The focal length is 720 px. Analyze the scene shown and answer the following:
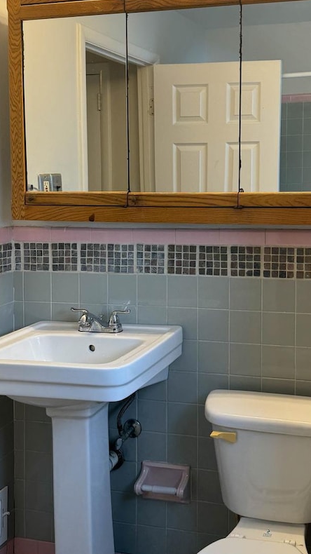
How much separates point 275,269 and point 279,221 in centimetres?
19

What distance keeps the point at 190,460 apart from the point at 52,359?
0.58 m

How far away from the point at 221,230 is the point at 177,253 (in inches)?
6.7

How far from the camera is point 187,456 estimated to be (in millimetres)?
2437

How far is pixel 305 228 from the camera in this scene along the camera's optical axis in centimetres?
224

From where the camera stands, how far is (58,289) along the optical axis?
254 cm

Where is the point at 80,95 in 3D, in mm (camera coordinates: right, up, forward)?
(-243, 587, 2322)

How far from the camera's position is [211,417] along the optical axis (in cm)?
210

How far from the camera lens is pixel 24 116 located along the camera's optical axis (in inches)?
93.3

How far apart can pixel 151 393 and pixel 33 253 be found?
0.65 metres

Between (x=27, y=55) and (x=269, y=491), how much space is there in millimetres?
1569

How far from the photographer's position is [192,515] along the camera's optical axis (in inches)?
96.5

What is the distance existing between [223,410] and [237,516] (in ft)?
1.59

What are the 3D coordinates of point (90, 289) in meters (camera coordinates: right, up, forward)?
(-0.23, -0.05, 2.50)

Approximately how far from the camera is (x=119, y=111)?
7.48ft

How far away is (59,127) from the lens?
7.75 ft

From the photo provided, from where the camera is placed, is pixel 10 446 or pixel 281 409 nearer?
pixel 281 409

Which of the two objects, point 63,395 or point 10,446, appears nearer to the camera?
point 63,395

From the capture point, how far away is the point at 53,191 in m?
2.39

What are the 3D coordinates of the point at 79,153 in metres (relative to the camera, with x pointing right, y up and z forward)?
(-0.25, 0.40, 2.34)

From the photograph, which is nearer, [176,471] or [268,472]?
[268,472]
